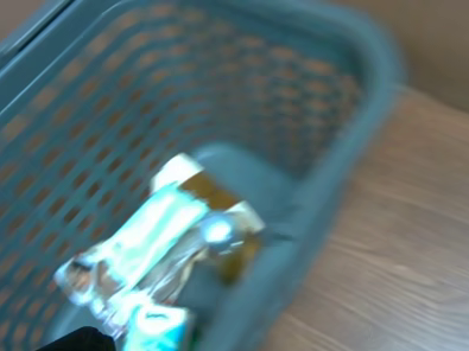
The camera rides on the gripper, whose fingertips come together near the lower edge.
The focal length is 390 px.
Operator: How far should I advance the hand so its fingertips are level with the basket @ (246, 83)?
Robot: Close to 35.2 centimetres.
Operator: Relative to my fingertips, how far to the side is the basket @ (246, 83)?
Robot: Just about 4.9 centimetres left.
